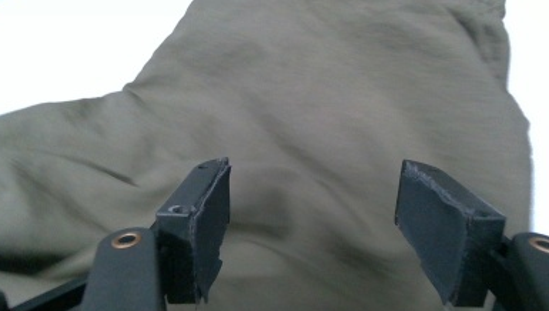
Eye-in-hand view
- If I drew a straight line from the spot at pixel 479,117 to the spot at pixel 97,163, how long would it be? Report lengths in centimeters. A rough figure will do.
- 24 centimeters
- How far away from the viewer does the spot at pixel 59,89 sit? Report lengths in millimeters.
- 249 millimeters
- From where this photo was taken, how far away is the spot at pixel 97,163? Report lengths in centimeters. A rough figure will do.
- 20 centimeters
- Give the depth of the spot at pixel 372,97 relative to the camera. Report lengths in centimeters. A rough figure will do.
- 20 centimeters
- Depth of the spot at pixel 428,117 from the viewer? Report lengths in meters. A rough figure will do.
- 0.19 meters
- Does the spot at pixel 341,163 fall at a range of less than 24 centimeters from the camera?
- yes
